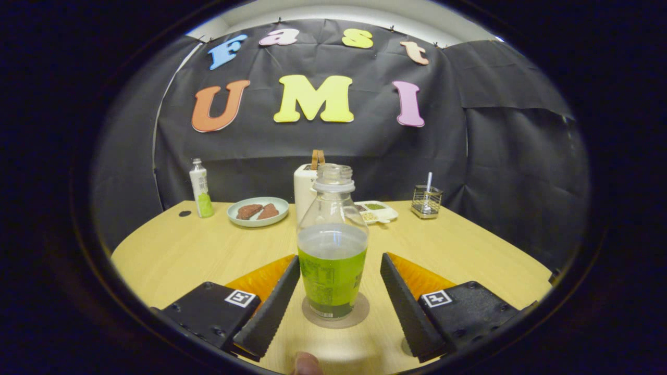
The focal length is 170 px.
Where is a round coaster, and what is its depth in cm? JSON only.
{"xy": [362, 302], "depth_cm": 18.5}
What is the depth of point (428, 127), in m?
0.702
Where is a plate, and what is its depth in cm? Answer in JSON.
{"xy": [262, 201], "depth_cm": 58.2}
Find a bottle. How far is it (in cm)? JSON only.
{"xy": [332, 229], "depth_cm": 12.5}
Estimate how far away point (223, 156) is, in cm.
59.8
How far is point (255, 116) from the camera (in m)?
0.593
